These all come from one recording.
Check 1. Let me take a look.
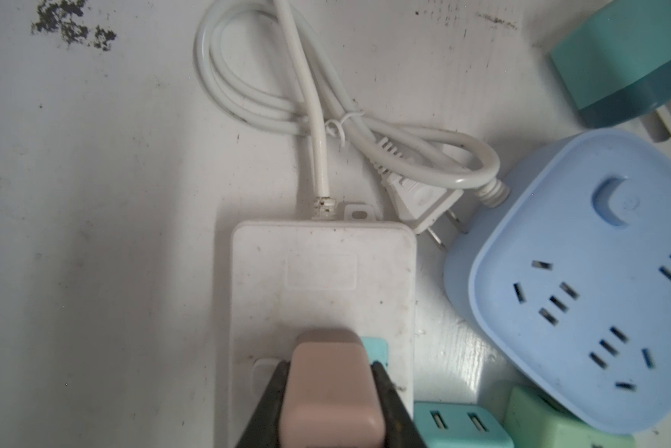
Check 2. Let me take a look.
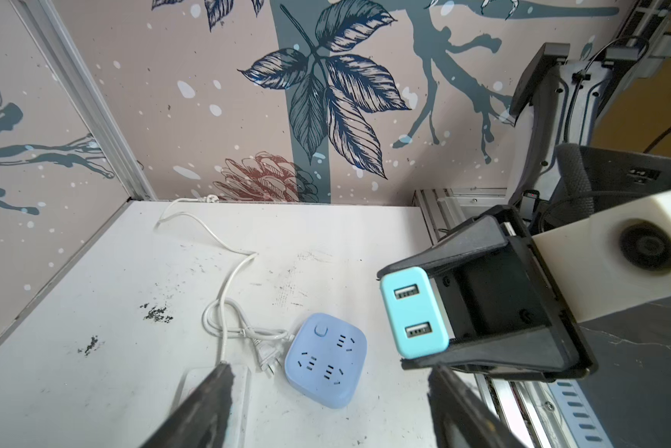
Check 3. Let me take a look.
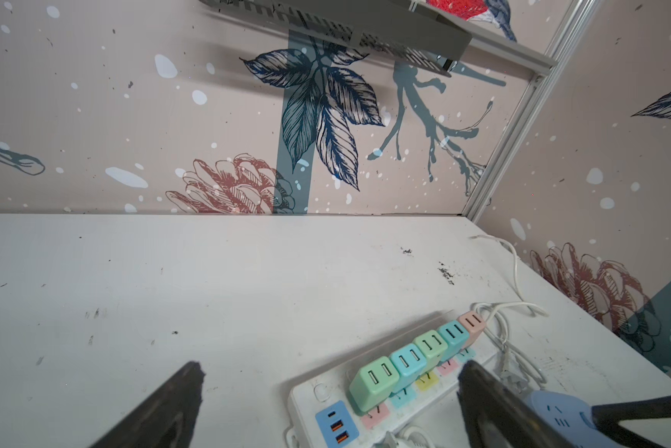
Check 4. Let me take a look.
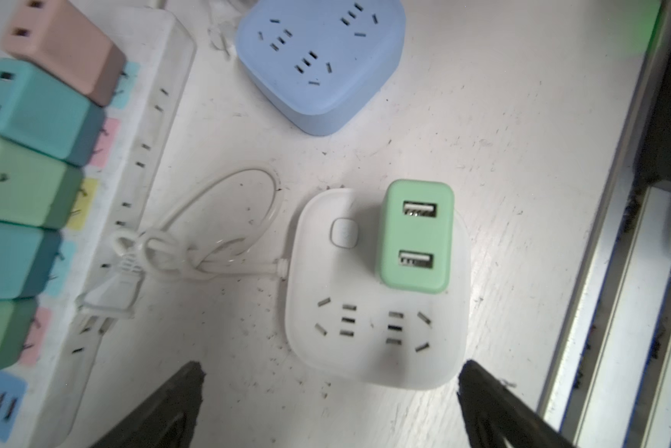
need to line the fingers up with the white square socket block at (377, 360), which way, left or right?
right
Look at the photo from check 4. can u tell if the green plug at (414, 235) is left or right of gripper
right
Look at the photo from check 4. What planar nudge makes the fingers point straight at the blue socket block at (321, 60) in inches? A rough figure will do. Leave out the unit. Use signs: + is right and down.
0, -4
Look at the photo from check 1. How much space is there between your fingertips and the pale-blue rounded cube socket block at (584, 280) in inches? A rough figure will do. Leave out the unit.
4
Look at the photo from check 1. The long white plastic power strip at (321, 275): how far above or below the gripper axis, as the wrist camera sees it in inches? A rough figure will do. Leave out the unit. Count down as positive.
-1
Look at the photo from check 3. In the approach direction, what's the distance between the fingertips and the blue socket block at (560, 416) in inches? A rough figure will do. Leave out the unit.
5
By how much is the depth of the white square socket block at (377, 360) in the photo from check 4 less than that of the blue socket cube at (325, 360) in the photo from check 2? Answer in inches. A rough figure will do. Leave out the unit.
8
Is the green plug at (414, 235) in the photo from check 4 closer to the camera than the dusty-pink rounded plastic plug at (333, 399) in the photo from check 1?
No.
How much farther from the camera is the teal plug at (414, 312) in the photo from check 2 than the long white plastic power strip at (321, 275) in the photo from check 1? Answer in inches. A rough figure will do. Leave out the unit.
1
